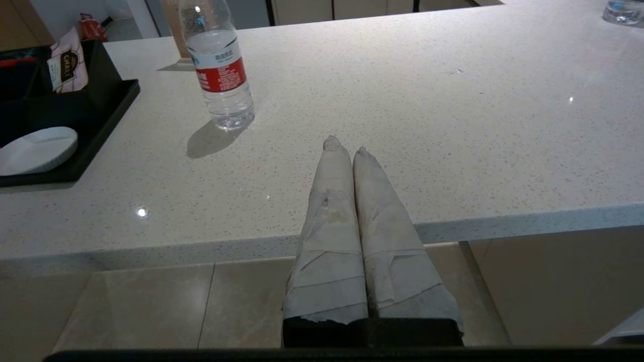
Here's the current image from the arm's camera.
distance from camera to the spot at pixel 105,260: 340mm
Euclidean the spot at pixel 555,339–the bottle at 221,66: 961mm
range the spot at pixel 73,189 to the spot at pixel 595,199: 601mm
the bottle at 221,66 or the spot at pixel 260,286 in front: the bottle at 221,66
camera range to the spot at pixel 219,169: 407mm
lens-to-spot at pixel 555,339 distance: 792mm
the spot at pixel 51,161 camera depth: 414mm
